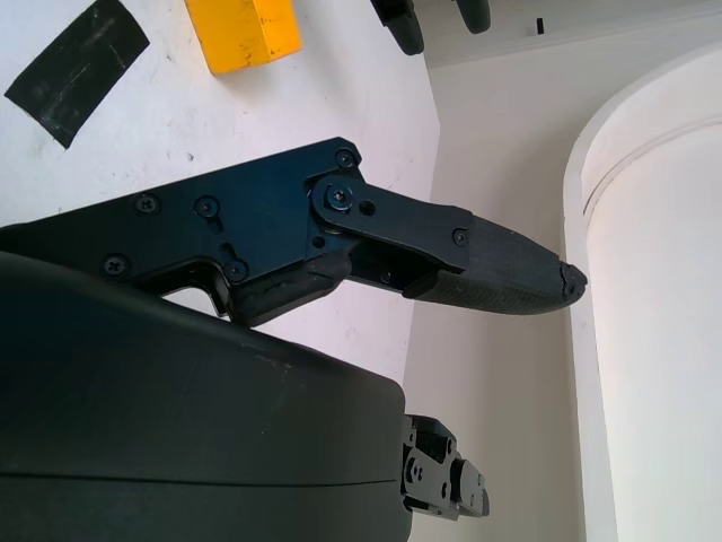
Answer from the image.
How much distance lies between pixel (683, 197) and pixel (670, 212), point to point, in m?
0.036 meters.
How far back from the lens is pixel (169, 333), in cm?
5.9 centimeters.
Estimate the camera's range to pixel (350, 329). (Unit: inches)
20.0 inches.
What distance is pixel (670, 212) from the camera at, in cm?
68.5 centimeters.
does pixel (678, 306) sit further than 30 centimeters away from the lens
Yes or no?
Yes.
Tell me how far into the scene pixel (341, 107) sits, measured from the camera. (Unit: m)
0.487 meters.
